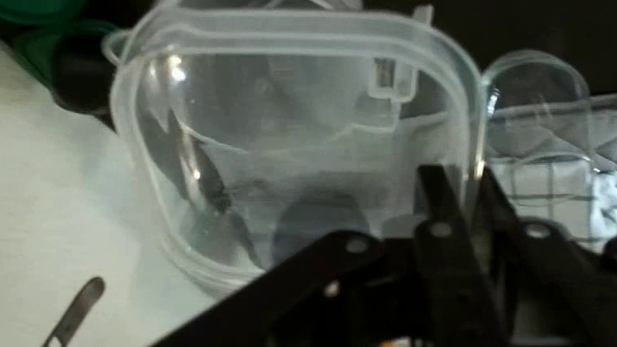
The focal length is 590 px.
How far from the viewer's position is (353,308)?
120 millimetres

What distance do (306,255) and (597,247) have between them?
1.644ft

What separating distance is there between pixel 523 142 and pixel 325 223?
39.6 centimetres

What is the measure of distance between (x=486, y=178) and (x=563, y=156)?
426mm

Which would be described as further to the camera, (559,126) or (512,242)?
(559,126)

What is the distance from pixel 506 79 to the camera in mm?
452

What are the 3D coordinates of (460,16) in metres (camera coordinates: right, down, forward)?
(0.110, -0.114, 0.419)

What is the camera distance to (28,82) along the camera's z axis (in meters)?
0.522

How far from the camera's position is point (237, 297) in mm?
105

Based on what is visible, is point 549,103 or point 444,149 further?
point 549,103

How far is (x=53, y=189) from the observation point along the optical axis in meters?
0.538

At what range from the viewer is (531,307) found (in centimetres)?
11.1

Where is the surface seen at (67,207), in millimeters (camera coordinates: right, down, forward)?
(-213, 29, 545)

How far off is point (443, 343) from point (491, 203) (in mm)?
62

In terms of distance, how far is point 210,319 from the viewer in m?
0.100

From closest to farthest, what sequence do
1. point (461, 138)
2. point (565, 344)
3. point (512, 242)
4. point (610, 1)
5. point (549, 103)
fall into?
point (565, 344)
point (512, 242)
point (461, 138)
point (610, 1)
point (549, 103)

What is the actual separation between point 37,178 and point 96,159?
6.1cm

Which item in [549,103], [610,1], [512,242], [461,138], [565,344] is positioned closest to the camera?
[565,344]

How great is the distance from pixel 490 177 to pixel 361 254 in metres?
0.055

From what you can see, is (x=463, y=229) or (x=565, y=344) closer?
(x=565, y=344)

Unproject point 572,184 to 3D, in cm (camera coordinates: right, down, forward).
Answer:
(24.2, 1.0, 53.3)

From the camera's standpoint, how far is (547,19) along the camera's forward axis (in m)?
0.420

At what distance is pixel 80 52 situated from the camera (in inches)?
17.63
